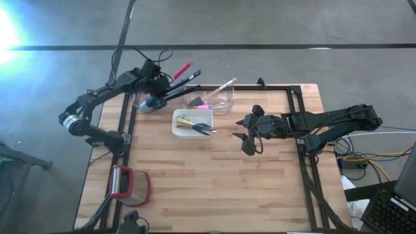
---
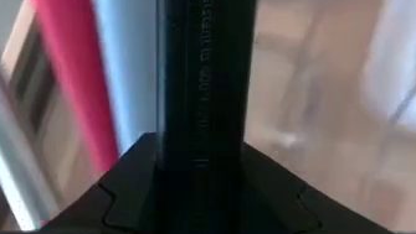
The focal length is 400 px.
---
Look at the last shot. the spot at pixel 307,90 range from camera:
9 inches
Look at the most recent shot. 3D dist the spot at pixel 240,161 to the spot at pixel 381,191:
7 inches
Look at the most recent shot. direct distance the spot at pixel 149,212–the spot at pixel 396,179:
8 inches
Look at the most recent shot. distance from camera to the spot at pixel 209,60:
3 inches
